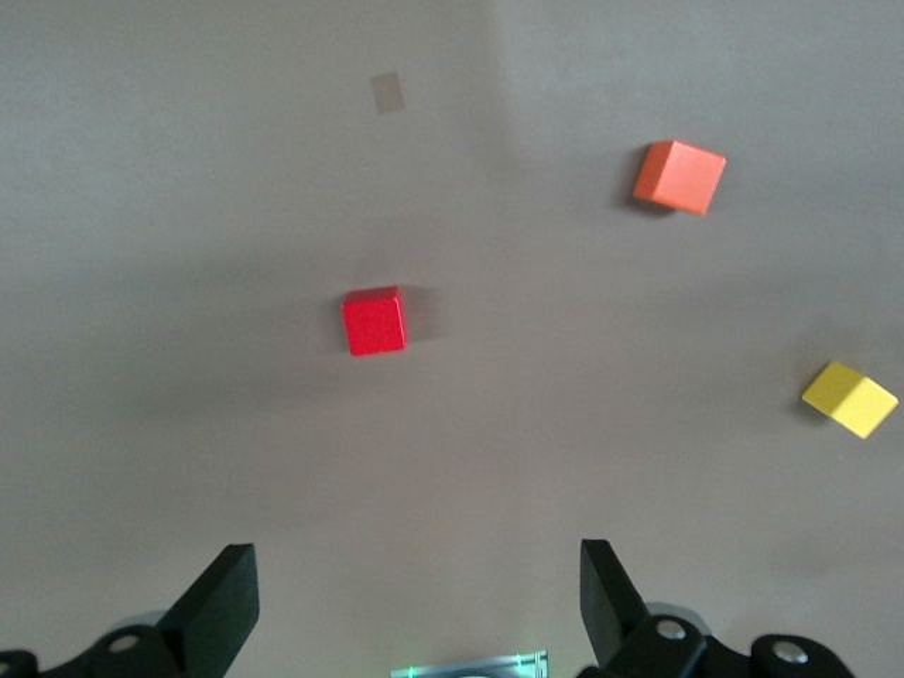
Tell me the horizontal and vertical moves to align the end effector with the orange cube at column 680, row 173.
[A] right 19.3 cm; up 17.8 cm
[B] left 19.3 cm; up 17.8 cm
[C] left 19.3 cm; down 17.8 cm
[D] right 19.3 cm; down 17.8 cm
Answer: [A] right 19.3 cm; up 17.8 cm
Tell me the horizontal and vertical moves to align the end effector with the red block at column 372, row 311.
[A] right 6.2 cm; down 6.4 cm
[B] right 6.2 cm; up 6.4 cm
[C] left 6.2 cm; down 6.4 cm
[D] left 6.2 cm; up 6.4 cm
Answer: [D] left 6.2 cm; up 6.4 cm
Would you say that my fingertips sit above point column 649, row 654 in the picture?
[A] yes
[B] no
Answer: [A] yes
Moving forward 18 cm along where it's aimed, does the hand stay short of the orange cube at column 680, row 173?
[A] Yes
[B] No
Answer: [A] Yes
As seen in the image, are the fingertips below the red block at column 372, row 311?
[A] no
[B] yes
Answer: [B] yes
